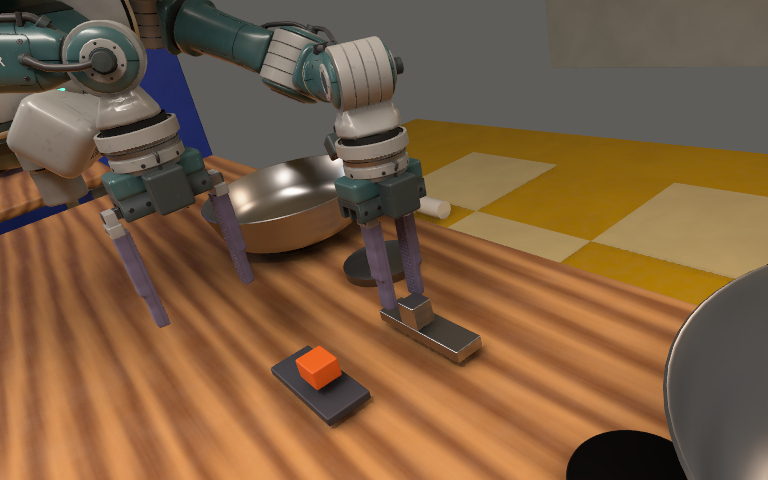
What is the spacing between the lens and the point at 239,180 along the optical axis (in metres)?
1.013

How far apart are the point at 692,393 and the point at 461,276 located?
15.39 inches

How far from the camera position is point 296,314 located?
72.9 cm

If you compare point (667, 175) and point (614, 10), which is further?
point (614, 10)

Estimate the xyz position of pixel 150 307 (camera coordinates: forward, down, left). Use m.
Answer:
(0.528, 0.063, 0.218)

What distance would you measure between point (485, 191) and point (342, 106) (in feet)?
9.252

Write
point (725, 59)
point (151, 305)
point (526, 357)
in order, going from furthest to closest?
point (725, 59)
point (526, 357)
point (151, 305)

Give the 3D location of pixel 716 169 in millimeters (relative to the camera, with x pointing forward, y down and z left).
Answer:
(2880, -359, -1693)

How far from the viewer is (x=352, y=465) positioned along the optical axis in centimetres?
48.6

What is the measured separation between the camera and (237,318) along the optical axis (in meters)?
0.753

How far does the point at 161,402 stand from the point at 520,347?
393mm

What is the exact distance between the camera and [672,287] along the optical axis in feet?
6.858

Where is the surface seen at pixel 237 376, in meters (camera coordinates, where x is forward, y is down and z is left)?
(0.637, 0.154, 0.165)

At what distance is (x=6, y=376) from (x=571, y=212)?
252.0 centimetres

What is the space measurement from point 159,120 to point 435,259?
419 millimetres

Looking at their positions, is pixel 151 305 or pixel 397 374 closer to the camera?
pixel 151 305

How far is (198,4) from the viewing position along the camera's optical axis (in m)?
0.724

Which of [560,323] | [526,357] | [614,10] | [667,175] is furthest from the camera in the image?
[614,10]

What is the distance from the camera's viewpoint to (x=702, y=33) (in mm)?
4462

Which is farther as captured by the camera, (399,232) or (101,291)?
(101,291)

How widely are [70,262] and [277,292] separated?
1.744 feet

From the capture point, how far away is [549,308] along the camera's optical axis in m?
0.625

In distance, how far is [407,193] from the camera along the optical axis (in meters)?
0.528
